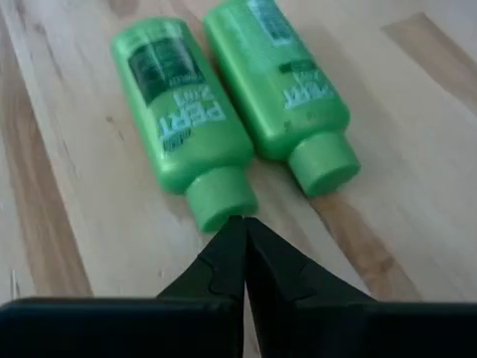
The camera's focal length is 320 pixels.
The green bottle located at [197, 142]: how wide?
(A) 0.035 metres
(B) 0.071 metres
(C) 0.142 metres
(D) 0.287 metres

(A) 0.035 metres

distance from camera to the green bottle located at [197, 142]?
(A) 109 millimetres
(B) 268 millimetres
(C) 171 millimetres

(A) 109 millimetres

